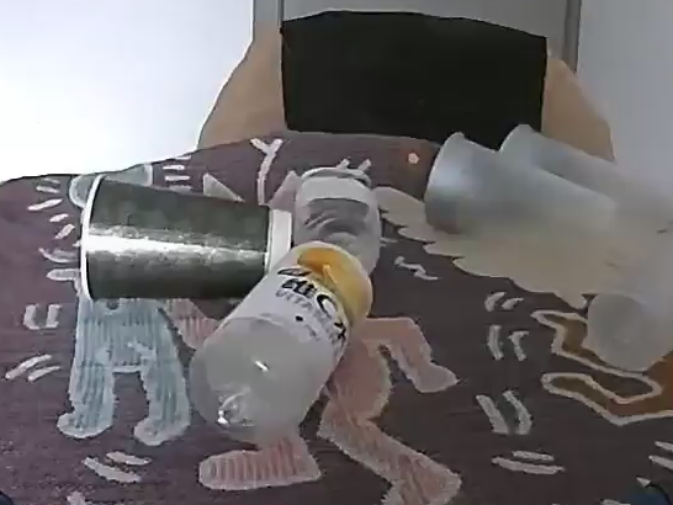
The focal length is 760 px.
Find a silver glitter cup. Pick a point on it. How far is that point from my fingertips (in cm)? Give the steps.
Where the fingertips would meet: at (319, 476), depth ≈ 13.1 cm
Silver glitter cup: at (181, 238), depth ≈ 48.5 cm
Forward = object depth - fingertip depth = 48.5 - 13.1 = 35.4 cm
Right of the fingertips ≈ -8.9 cm
Down from the fingertips ≈ -6.1 cm
Distance = √(forward² + right² + down²) = √(35.4² + (-8.9)² + (-6.1)²) = 37.0 cm
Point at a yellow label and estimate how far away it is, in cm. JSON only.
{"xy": [316, 292], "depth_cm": 40.2}
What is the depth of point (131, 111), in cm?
189.6
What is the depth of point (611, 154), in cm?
84.0
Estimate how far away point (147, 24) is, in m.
1.813
